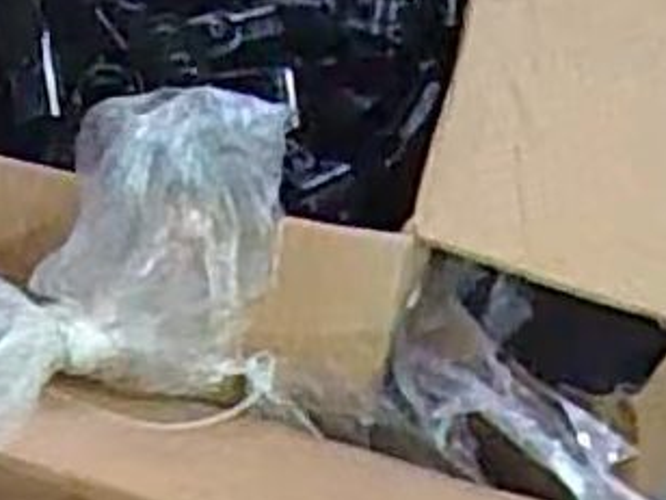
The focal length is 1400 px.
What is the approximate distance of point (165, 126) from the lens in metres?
0.618

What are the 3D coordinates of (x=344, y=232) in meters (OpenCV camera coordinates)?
(0.005, -0.008, 0.658)

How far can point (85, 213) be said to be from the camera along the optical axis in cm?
62.4

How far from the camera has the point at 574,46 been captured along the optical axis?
762mm

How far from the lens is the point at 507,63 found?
75.2 cm

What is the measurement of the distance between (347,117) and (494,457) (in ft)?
0.667

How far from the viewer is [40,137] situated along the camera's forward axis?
70.6 cm

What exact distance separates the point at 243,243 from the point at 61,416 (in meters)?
0.115

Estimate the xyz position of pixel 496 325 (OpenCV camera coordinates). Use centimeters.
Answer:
(7.4, 3.6, 67.3)

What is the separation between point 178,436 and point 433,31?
284mm

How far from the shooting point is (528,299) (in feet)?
2.201

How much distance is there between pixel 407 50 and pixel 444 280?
0.529ft

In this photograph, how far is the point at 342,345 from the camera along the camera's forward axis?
66.4cm

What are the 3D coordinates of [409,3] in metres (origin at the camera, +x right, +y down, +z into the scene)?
(0.039, -0.133, 0.776)

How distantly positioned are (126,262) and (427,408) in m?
0.151

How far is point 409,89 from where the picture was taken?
75.6cm

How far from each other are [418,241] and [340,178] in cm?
5.5

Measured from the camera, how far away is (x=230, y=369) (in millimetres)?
654
